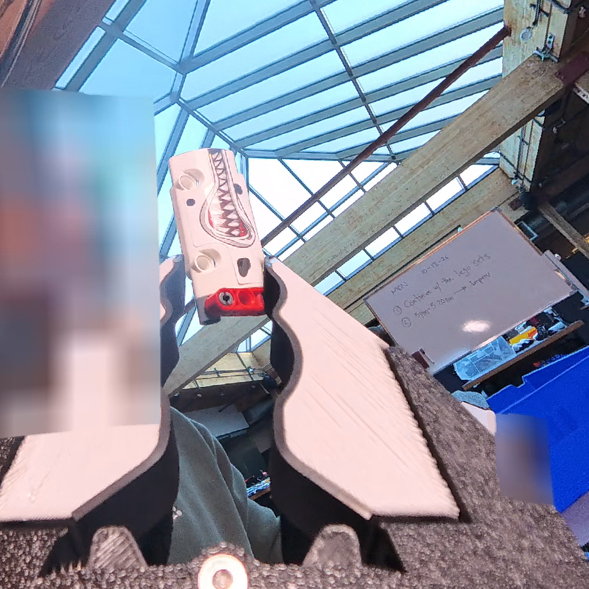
Prompt: I want to know how far point [334, 416] is from the camera.
(A) 8.0 centimeters (B) 12.4 centimeters
Response: A

Prompt: I want to know how far point [162, 530] is from the camera.
(A) 29.9 centimeters (B) 107.0 centimeters (C) 56.6 centimeters
Response: A

Prompt: I want to know how far point [29, 525] is from the camera.
(A) 27.6 centimeters (B) 16.2 centimeters (C) 9.5 centimeters (D) 5.5 centimeters
Response: D

Prompt: I want to know how far point [568, 8] is from the camera.
(A) 152.9 centimeters (B) 268.1 centimeters (C) 470.2 centimeters
Response: C

Prompt: I want to know how far point [299, 328] is from the camera.
(A) 10.3 centimeters (B) 5.7 centimeters
Response: A

Prompt: I want to know how far point [529, 291] is from the camera.
(A) 175.4 centimeters (B) 120.9 centimeters (C) 254.6 centimeters
Response: C

Prompt: For this image, determine the depth of point [371, 502].
(A) 4.2 centimeters (B) 6.6 centimeters (C) 1.7 centimeters (D) 2.7 centimeters
Response: B

Prompt: Now find how far point [162, 530] is from point [529, 291].
(A) 260.8 centimeters (B) 553.6 centimeters (C) 380.0 centimeters
Response: A

